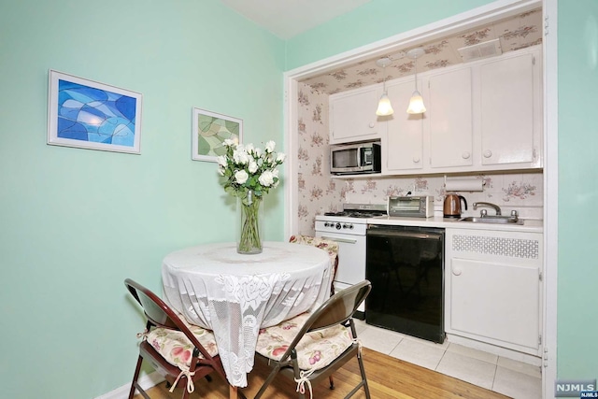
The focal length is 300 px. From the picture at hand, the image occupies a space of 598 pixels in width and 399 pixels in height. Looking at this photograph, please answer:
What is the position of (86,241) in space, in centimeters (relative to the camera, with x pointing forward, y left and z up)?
(156, 112, -22)

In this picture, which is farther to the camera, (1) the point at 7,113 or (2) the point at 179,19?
(2) the point at 179,19

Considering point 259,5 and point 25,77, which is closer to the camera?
point 25,77

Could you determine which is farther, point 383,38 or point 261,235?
point 383,38

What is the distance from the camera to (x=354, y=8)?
226cm

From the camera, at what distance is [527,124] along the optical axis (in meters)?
2.34

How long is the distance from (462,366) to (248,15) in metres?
3.08

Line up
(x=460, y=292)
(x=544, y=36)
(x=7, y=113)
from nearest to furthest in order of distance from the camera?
(x=7, y=113) → (x=544, y=36) → (x=460, y=292)

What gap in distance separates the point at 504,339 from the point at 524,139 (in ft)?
5.05

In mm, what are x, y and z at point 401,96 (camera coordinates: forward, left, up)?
(2930, -1011, 1015)

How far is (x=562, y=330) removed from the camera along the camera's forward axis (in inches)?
63.1

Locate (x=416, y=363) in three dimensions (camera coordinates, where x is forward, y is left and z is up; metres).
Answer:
(2.13, -0.84, -1.17)

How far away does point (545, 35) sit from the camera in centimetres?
163

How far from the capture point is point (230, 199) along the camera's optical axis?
227cm

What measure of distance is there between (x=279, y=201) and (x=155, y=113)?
1.25 m

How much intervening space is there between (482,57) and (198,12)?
227 centimetres

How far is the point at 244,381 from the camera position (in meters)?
1.26

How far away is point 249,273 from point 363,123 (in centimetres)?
240

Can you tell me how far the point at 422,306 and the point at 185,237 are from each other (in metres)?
1.93

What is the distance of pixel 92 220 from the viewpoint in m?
1.58

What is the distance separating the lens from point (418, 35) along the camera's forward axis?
199cm

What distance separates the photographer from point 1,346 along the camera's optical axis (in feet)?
4.32

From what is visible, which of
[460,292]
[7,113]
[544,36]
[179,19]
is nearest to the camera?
[7,113]
